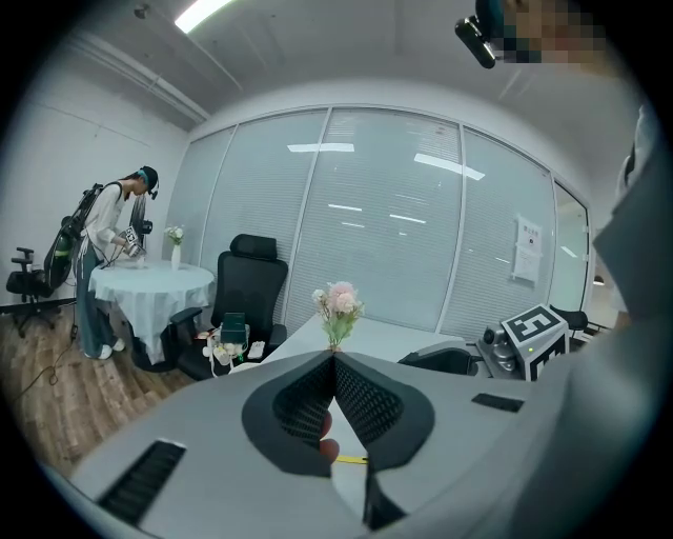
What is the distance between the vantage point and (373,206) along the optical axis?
1.013 m

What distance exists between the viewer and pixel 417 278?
0.972 metres

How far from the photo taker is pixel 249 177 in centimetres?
121.8

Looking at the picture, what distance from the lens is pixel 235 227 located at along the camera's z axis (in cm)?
126.2

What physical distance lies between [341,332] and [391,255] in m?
0.746

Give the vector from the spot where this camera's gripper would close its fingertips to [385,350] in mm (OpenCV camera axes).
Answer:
(213, 319, 555)

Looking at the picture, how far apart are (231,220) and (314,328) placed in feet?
4.070

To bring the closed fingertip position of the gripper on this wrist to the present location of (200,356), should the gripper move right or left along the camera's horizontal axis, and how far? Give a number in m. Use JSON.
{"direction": "left", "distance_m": 0.767}

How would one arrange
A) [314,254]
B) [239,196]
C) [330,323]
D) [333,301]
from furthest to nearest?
[239,196] → [314,254] → [330,323] → [333,301]

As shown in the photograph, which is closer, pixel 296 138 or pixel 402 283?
pixel 402 283

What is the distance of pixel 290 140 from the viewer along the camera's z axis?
3.699 feet

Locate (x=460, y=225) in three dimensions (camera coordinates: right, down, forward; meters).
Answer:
(0.829, -0.291, 0.896)

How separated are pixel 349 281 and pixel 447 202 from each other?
870 mm

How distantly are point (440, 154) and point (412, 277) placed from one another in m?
0.941

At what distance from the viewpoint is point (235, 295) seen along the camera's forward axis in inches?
40.20

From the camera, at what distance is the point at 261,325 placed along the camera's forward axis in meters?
1.046

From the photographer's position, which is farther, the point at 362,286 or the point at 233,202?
the point at 233,202

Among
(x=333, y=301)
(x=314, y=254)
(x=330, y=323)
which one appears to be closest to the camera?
(x=333, y=301)

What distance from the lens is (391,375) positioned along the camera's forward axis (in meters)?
0.067

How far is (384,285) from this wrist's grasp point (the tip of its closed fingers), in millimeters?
960

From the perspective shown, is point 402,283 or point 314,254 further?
point 314,254

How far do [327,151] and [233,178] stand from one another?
0.945 m

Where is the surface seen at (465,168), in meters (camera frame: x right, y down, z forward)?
(0.944, -0.737, 0.864)

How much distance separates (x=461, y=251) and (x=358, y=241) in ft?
2.332

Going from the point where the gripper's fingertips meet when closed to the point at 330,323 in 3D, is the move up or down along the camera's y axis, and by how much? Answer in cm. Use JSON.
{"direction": "down", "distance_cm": 9.3}

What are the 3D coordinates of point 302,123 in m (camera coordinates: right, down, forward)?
(-0.308, -1.290, 1.102)

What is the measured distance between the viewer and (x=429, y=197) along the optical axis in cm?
93.3
